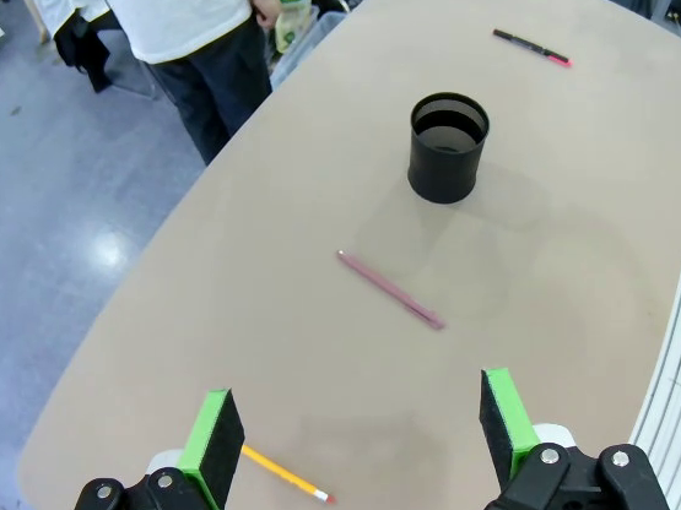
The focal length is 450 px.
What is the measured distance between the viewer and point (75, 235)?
1.751 m

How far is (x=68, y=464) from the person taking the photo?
0.428 meters

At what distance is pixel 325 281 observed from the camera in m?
0.487

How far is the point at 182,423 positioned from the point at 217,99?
85.7cm

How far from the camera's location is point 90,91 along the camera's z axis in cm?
215.9

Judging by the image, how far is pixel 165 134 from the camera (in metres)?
1.903

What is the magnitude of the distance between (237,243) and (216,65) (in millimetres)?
609

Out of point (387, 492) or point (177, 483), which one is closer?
point (177, 483)

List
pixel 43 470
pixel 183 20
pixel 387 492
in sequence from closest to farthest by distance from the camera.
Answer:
pixel 387 492, pixel 43 470, pixel 183 20

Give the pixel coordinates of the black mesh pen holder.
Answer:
[449, 146]

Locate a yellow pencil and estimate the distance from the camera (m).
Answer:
(285, 475), 0.400 m

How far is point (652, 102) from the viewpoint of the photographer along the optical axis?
54.4cm

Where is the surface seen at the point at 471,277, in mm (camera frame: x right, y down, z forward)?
(142, 24, 469)

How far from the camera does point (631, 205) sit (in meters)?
0.481

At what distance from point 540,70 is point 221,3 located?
627 millimetres

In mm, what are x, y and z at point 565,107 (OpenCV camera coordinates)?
(316, -211, 552)

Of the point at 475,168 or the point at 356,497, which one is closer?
the point at 356,497

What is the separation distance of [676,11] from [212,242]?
2573 millimetres

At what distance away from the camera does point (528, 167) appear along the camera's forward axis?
0.517 meters

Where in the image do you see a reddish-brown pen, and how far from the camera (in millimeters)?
(389, 291), 470 millimeters
